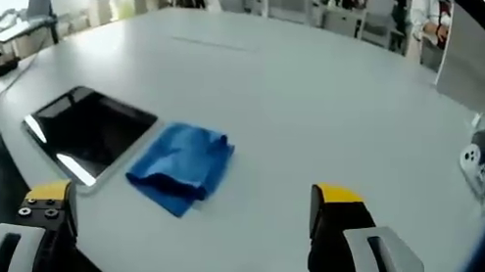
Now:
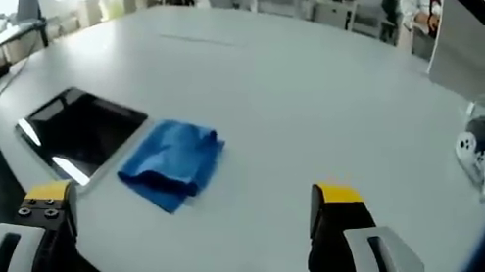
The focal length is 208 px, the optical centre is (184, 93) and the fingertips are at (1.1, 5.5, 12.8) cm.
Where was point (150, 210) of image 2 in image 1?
[157, 213]
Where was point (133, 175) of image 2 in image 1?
[142, 177]
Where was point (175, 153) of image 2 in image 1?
[186, 156]
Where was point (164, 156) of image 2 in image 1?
[173, 159]
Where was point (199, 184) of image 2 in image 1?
[207, 188]
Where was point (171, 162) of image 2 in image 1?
[181, 166]
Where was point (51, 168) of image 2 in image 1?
[57, 166]
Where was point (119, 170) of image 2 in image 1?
[127, 171]
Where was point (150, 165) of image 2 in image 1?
[159, 168]
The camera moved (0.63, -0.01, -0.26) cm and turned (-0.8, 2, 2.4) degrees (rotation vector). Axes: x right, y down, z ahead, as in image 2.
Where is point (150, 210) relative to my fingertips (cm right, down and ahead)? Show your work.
Same point in image 1: (157, 213)
Lens distortion: too large to triangulate
Depth ≈ 18.6 cm
Right of the camera ≈ -3.5 cm
Down from the camera ≈ 12.1 cm
Offset = (right, down, depth) − fingertips = (-3.5, 12.1, 18.6) − (1.1, 5.5, 12.8) = (-4.6, 6.6, 5.8) cm
Between the fingers? no
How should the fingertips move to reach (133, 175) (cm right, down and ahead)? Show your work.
Same point in image 1: (142, 177)
Lens distortion: small
Without the rotation = (142, 177) rotated by (0.8, -2, -2.4) degrees = (138, 176)
Disparity in x = 138 − 133 = 5 px, too small to triangulate
Depth ≈ 21.0 cm
Right of the camera ≈ -5.6 cm
Down from the camera ≈ 9.1 cm
Offset = (right, down, depth) − fingertips = (-5.6, 9.1, 21.0) − (1.1, 5.5, 12.8) = (-6.7, 3.6, 8.2) cm
Between the fingers? no
